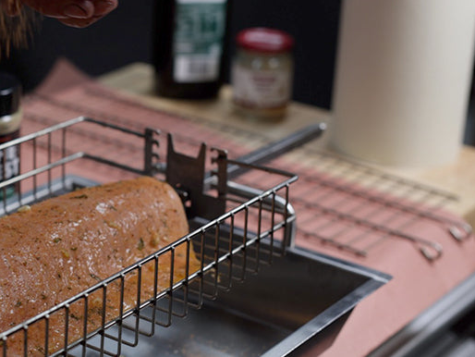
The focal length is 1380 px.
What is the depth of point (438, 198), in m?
1.376
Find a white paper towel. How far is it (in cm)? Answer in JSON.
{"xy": [405, 58], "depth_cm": 140.8}
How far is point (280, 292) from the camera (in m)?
1.176
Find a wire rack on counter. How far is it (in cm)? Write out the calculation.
Position in the image: (322, 185)
Endpoints: (34, 96), (467, 237)
Size in the image = √((467 − 34)² + (237 − 96)²) = 455 px
Physical size ≈ 45.8 cm
Distance = focal length × physical size / size in the image = 1380 × 45.8 / 455 = 138.9 cm
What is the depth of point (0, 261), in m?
1.048
